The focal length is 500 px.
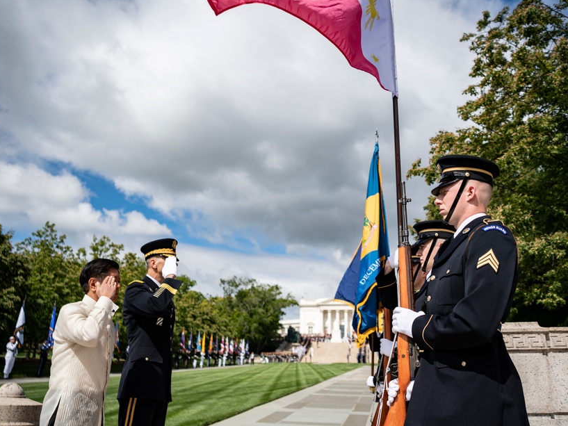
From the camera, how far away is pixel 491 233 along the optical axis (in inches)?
103

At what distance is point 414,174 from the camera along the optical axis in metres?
20.2

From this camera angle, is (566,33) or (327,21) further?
(566,33)

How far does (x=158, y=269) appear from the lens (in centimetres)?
479

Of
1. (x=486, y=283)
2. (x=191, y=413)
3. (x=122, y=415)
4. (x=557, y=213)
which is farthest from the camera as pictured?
(x=557, y=213)

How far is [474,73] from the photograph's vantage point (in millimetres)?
19013

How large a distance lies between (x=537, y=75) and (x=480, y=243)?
16373mm

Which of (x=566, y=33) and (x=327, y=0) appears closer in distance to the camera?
(x=327, y=0)

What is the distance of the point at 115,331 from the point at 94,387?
571 mm

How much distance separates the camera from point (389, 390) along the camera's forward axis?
3.12 meters

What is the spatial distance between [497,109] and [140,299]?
656 inches

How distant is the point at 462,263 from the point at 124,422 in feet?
10.3

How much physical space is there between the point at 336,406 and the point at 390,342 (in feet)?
28.2

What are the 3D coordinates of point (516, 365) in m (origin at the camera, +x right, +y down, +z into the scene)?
(2.62, 1.72, 5.56)

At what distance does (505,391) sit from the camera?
2.49m

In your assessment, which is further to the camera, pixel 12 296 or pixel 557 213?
pixel 12 296

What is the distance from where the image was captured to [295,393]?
16201mm

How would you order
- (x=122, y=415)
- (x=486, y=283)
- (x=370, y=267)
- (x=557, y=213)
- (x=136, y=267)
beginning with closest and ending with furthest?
(x=486, y=283) → (x=122, y=415) → (x=370, y=267) → (x=557, y=213) → (x=136, y=267)

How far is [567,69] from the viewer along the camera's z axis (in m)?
15.6

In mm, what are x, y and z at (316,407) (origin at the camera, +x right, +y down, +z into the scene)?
(785, 4649, 11993)

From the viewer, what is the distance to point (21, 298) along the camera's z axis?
27203mm

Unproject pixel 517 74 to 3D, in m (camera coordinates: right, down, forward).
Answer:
(7.67, -4.57, 16.23)

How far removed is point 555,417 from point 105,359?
481cm
